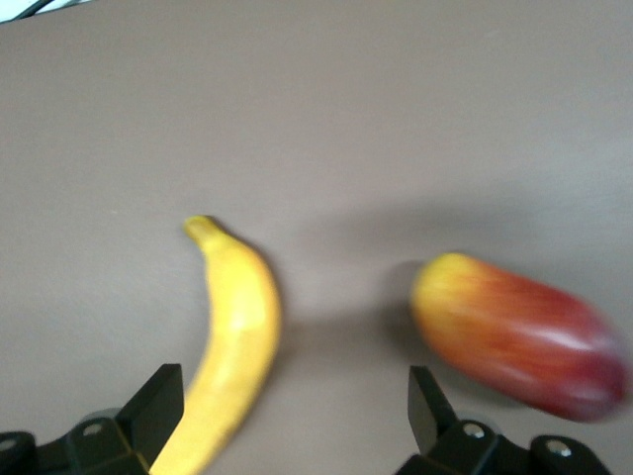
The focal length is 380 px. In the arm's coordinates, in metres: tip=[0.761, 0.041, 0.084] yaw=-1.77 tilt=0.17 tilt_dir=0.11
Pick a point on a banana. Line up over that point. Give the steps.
Banana: pixel (232, 335)
Spot straight below the gripper: (311, 347)
Gap right in the picture ≈ -0.041 m
Gap up in the picture ≈ 0.013 m
Picture right, in the arm's axes = (cos(yaw), sin(yaw)) = (cos(-1.77), sin(-1.77)) = (-0.198, -0.980)
Picture up, in the arm's axes = (-sin(yaw), cos(yaw)) = (0.980, -0.198)
Move = gap right * picture right + gap up * picture up = -0.041 * (-0.198, -0.980) + 0.013 * (0.980, -0.198) = (0.021, 0.038) m
Target = tip + move = (0.761, 0.041) + (0.021, 0.038) = (0.782, 0.079) m
Distance to move = sqrt(0.021^2 + 0.038^2) = 0.043 m
Lined up already (within 0.02 m)? 0.043 >= 0.02, so no
